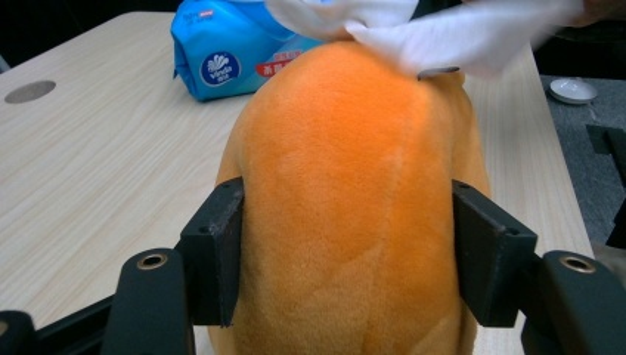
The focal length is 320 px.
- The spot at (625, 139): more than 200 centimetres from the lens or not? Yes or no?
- No
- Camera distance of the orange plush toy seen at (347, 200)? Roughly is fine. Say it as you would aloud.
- Seven centimetres
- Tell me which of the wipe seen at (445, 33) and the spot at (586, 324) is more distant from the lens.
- The wipe seen at (445, 33)
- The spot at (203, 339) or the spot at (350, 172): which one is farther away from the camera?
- The spot at (203, 339)
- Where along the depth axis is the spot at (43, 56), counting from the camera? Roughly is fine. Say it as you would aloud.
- Forty-two centimetres
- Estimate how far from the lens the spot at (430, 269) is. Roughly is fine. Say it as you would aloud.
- Seven centimetres
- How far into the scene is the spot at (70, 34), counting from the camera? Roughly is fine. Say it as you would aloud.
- One hundred twenty-four centimetres
